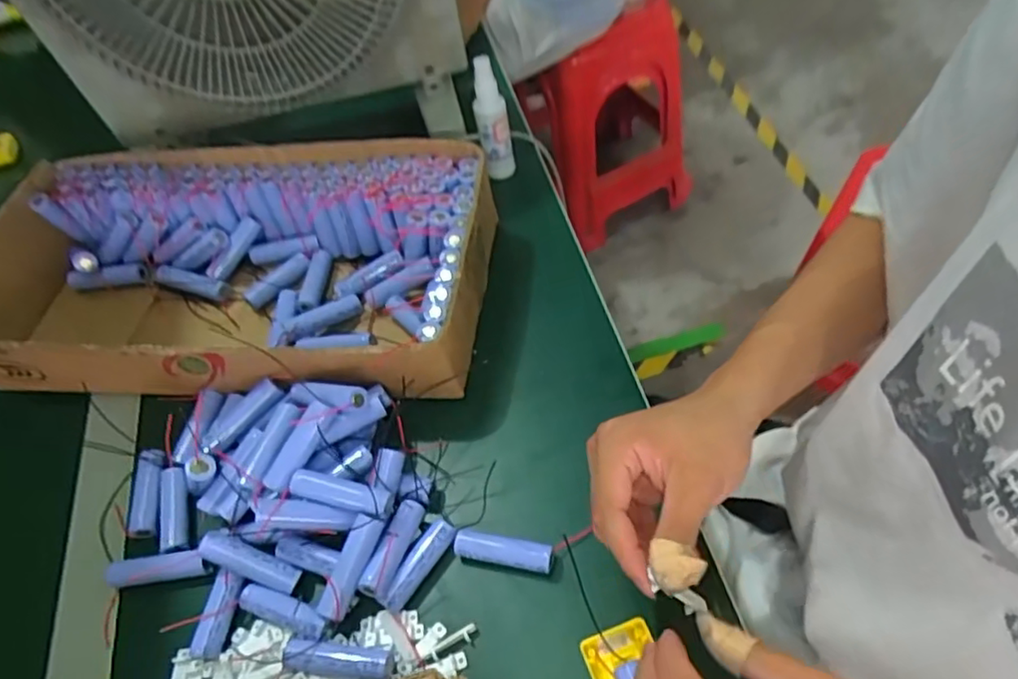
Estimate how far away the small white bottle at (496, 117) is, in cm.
60.4
